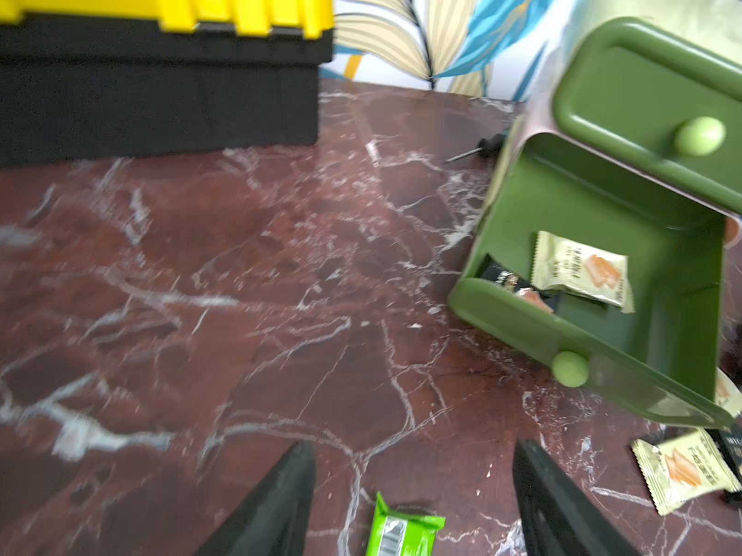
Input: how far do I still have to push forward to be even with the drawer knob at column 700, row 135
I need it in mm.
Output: 163 mm
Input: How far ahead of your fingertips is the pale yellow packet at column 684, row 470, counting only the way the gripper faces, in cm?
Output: 11.2 cm
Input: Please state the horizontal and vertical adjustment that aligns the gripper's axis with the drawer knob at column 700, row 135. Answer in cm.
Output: right: 19.2 cm and up: 7.3 cm
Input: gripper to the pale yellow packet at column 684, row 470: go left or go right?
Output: right
